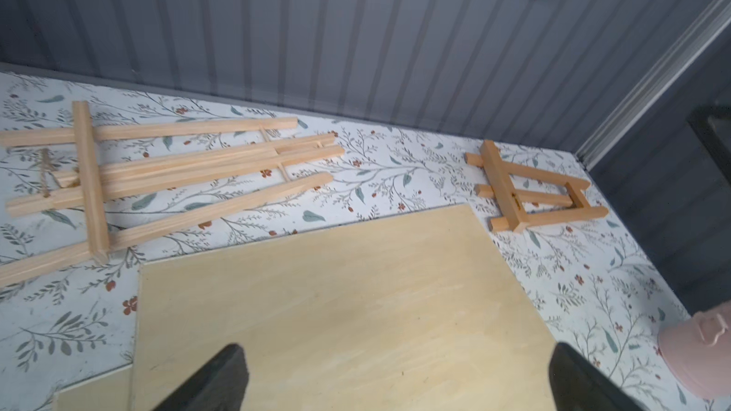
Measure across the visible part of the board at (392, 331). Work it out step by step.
Real size ≈ 47.4 cm
Edges: (137, 331), (548, 331)
Size in the image = 548 - 137 = 411 px
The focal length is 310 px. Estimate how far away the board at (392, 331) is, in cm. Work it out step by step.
Distance = focal length × real size / size in the image = 310 × 47.4 / 411 = 35.8 cm
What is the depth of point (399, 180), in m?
0.537
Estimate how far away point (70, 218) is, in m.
0.344
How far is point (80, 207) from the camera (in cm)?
35.2
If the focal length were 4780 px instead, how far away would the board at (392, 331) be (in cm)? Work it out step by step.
Distance = focal length × real size / size in the image = 4780 × 47.4 / 411 = 551.3 cm
